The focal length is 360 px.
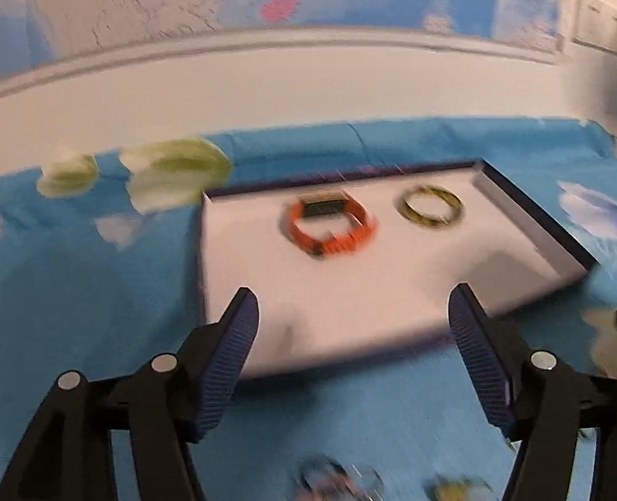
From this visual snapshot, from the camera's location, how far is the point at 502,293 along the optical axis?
0.808ft

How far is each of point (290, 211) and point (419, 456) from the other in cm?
21.3

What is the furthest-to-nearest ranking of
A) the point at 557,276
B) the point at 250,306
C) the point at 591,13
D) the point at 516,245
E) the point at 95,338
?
the point at 591,13, the point at 516,245, the point at 557,276, the point at 95,338, the point at 250,306

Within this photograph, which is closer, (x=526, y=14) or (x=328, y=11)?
(x=328, y=11)

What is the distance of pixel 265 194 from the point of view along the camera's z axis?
1.051 feet

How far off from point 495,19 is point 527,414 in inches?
18.33

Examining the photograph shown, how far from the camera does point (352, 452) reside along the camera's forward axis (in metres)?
0.17

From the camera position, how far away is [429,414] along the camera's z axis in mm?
182

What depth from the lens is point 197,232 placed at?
0.26 meters

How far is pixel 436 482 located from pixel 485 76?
458 millimetres

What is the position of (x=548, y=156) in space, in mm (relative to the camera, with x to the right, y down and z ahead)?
(367, -135, 438)

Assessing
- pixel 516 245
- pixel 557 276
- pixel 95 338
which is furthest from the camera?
pixel 516 245

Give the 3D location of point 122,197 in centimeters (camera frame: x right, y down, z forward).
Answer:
(-20.9, -5.2, 35.4)

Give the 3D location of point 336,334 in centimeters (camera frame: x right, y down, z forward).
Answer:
(1.7, 5.5, 22.7)

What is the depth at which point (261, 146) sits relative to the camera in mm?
368

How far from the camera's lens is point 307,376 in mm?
188

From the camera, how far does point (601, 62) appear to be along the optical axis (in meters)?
0.40

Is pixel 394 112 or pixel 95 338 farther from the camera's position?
pixel 394 112

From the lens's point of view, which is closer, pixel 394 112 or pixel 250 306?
pixel 250 306

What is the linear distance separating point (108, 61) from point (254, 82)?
164mm

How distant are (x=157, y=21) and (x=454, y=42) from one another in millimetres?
341

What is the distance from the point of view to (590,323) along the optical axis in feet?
0.69

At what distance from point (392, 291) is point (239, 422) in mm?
142
